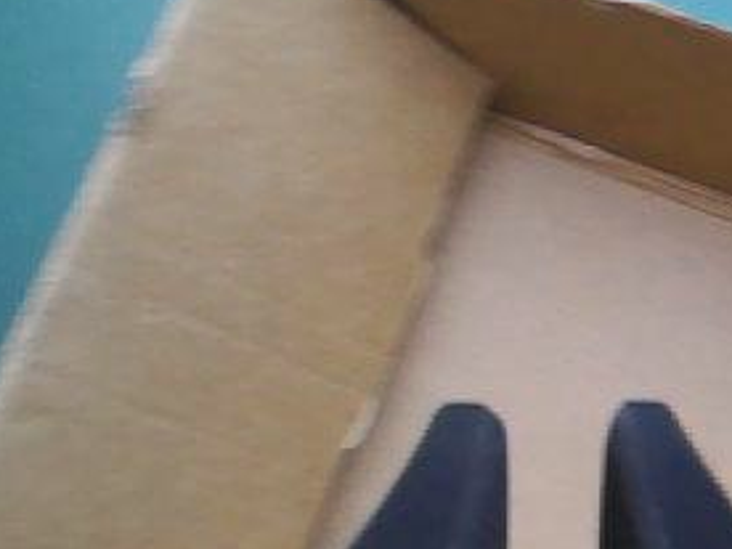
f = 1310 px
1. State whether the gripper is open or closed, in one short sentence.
The gripper is open, with a gap between its two fingers.
2. For the spot at (155, 176) and the box near (693, 279), whose distance to the camera is larger?
box near (693, 279)
3. What distance is the spot at (115, 240) from the camera at (millimeters)? Roughly is fine. Just the number.
303
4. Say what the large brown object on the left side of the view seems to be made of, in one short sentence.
It seems to be made of cardboard.
5. How far from the camera would you say the spot at (423, 293) is (millimeters)? Roughly is fine. Just the number.
408
6. Which is farther out, the spot at (725, 263) or the spot at (200, 255)?
spot at (725, 263)
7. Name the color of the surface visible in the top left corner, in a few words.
Teal blue
